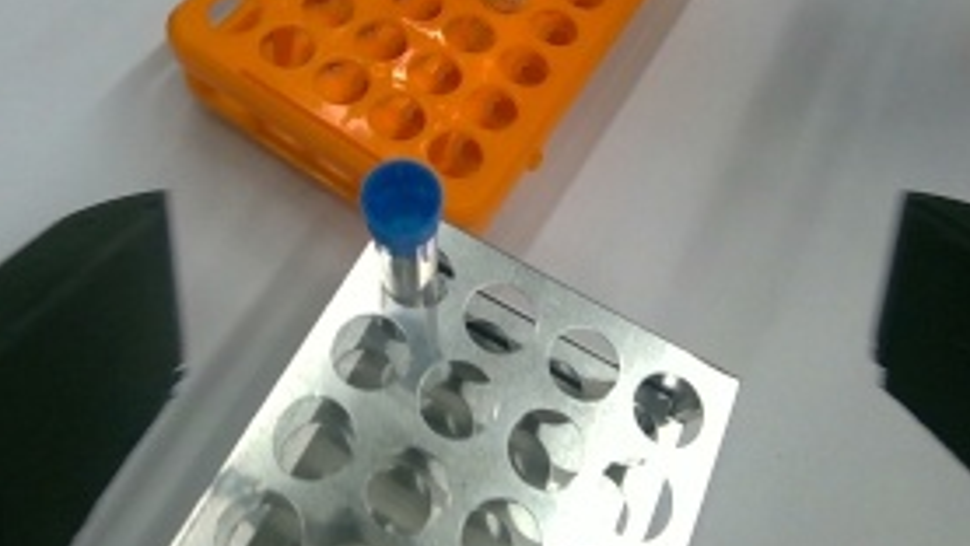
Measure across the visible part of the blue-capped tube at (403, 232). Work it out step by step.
Real span ≈ 1.2 cm
Opposite edges: (372, 232), (435, 232)
Apparent span = 435 - 372 = 63 px
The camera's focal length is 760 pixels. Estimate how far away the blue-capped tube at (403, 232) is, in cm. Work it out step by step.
Distance from the camera = focal length × real span / apparent span = 760 × 1.2 / 63 = 14.5 cm
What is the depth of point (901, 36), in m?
0.371
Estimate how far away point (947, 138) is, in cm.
34.4
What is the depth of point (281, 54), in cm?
26.2
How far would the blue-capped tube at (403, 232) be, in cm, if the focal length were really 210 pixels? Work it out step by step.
Distance from the camera = focal length × real span / apparent span = 210 × 1.2 / 63 = 4.0 cm
